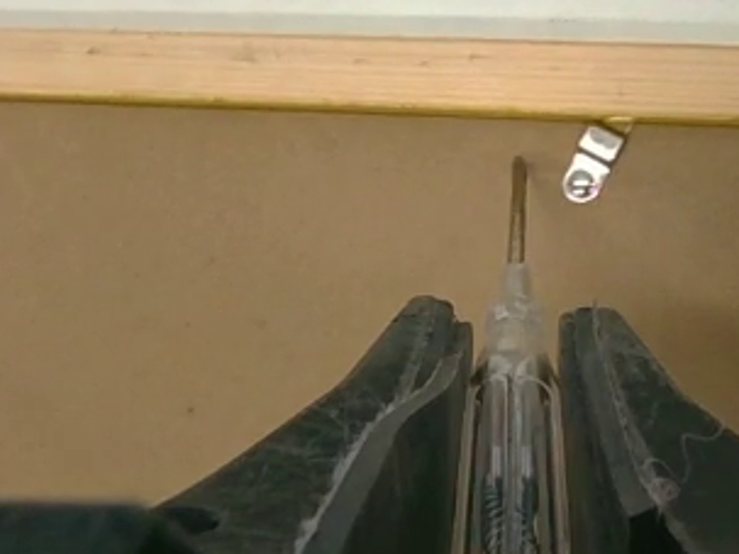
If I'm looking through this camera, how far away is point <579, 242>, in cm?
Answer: 21.8 centimeters from the camera.
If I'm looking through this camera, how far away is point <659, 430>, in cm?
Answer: 9.3 centimeters from the camera.
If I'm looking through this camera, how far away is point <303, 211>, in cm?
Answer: 23.9 centimeters from the camera.
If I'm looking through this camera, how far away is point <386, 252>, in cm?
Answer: 23.2 centimeters from the camera.
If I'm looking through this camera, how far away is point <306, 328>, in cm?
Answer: 23.9 centimeters from the camera.
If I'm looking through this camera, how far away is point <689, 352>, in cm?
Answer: 21.1 centimeters from the camera.
